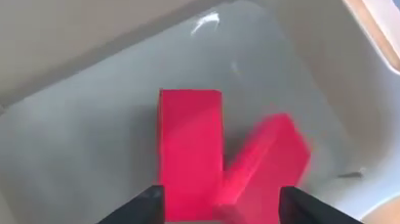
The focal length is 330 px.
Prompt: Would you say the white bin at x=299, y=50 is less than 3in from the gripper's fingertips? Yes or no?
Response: No

